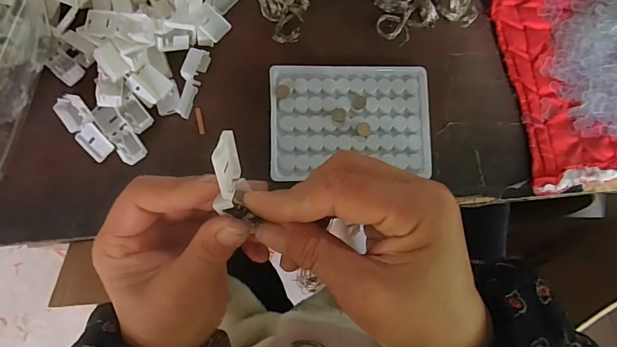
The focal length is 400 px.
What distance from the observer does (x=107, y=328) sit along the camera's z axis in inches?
8.90

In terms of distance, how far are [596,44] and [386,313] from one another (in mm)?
326

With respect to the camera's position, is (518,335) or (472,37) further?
(472,37)

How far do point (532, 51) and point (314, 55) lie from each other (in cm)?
19.0

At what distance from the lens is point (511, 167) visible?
1.127 ft

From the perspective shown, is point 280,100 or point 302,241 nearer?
point 302,241

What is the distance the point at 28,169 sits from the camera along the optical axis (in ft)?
1.031

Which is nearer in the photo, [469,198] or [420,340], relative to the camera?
[420,340]

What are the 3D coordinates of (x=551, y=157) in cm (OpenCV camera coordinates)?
(20.5, -1.3, 33.9)

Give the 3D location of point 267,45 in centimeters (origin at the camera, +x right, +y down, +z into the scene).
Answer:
(-3.4, -10.8, 34.0)

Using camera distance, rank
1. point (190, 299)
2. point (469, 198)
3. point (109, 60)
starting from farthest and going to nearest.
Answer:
point (469, 198), point (109, 60), point (190, 299)

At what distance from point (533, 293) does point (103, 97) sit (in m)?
0.308

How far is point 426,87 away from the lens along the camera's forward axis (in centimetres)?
33.6

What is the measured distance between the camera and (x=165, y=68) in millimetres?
326

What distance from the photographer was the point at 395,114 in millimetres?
334

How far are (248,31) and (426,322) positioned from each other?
267 mm

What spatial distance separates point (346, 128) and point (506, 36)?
0.166 m

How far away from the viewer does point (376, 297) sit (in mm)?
175

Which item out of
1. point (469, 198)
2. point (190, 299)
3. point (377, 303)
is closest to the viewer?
point (377, 303)

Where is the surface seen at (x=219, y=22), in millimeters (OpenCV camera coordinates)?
(-71, -120, 320)

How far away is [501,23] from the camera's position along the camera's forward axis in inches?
13.83

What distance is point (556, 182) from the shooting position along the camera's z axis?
1.113 ft

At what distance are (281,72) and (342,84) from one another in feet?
0.167
